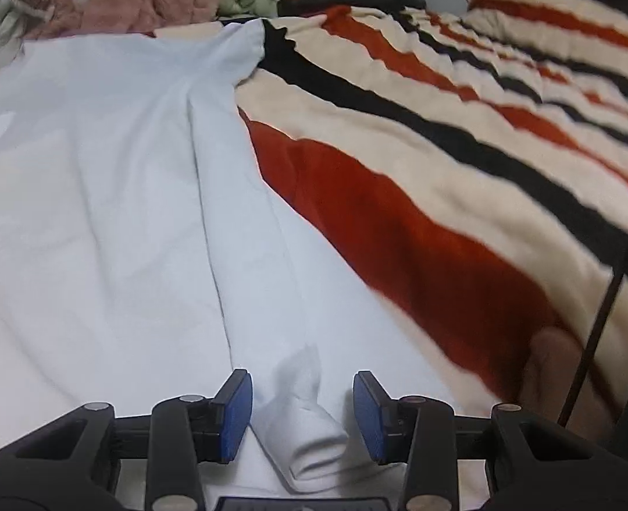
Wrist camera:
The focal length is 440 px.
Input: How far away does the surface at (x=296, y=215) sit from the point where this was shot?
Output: 10.1 inches
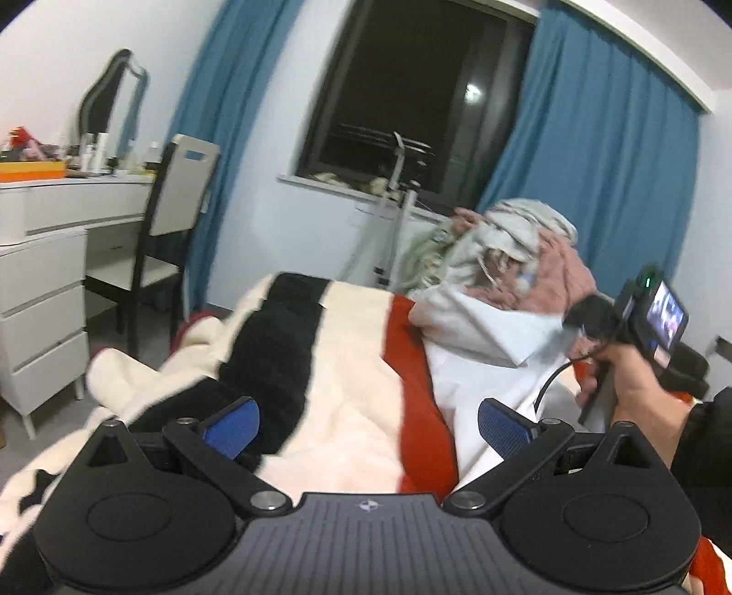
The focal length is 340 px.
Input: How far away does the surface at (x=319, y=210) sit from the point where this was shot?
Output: 66.0 inches
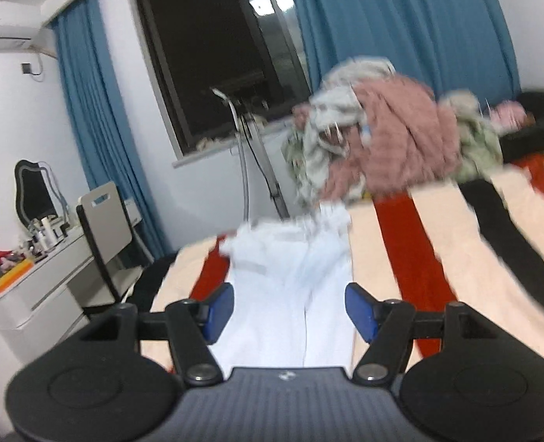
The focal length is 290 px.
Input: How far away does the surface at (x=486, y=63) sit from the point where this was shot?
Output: 50.2 inches
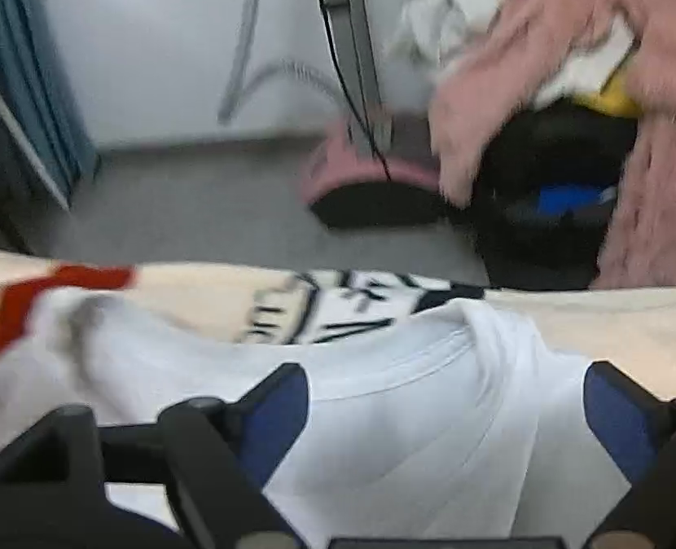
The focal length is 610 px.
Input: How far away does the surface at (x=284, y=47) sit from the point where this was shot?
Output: 53.0 inches
